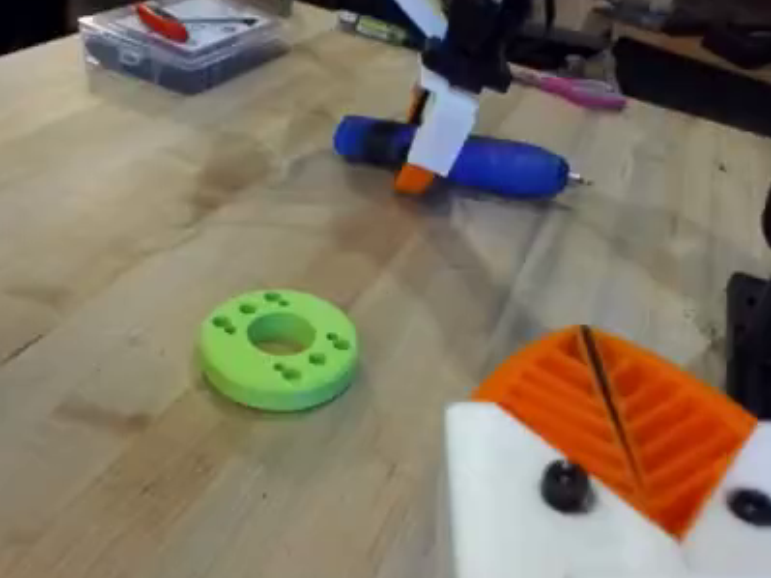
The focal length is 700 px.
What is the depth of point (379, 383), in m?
0.412
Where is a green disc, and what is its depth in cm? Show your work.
Location: (277, 339)
Edge pixels: (199, 350), (356, 350)
Span in pixels = 356 − 199 = 157 px
True span ≈ 8.6 cm
Distance = focal length × true span / span in pixels = 700 × 8.6 / 157 = 38.3 cm
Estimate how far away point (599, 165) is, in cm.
72.5
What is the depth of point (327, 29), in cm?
92.1
